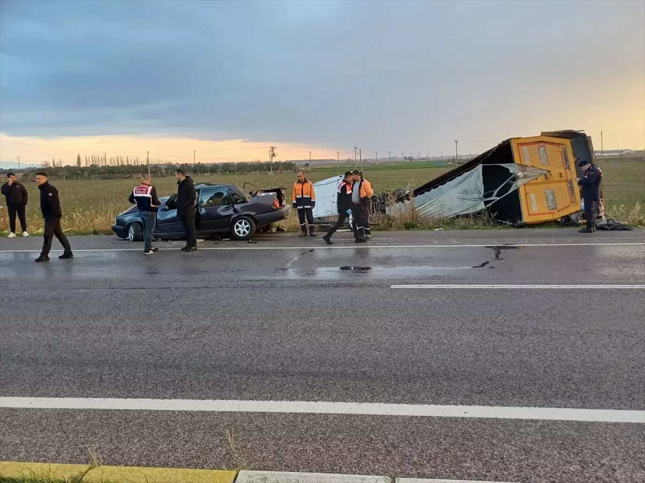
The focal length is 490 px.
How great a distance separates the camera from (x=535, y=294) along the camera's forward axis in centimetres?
620

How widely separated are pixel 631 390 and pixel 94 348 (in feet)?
15.3

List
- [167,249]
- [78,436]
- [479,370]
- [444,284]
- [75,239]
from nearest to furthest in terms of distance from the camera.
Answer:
[78,436] → [479,370] → [444,284] → [167,249] → [75,239]

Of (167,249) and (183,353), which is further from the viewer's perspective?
(167,249)

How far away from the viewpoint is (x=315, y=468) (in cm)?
275

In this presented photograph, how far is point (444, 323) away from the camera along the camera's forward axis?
5.15 metres

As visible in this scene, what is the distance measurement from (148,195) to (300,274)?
4301 millimetres

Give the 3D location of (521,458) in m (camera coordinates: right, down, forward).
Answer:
(1.14, 1.25, 2.82)

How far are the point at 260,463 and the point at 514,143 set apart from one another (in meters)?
12.7

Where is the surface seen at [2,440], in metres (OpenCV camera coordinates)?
(-2.10, 1.31, 3.21)

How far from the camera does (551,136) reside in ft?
44.3

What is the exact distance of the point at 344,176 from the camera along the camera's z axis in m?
11.7

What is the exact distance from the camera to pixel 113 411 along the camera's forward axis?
139 inches

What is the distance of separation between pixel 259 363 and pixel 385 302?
221 cm

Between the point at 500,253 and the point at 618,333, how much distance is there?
4459mm

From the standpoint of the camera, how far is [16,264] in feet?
31.4

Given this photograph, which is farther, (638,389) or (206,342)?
(206,342)

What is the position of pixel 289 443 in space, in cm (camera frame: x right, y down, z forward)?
(-21, 126, 304)

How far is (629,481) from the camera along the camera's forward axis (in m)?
2.61

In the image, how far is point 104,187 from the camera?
171ft

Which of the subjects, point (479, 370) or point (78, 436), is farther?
point (479, 370)

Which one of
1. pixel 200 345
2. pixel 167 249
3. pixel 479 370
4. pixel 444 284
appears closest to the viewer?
pixel 479 370

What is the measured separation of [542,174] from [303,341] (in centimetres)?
1085
